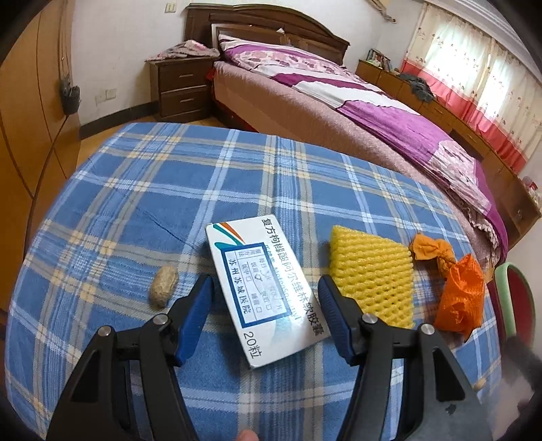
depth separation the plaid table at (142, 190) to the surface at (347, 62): 2.031 metres
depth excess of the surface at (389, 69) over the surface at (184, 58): 1.156 metres
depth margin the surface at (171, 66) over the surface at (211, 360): 0.855 metres
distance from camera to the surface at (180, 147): 0.207 metres
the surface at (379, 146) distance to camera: 0.628 metres
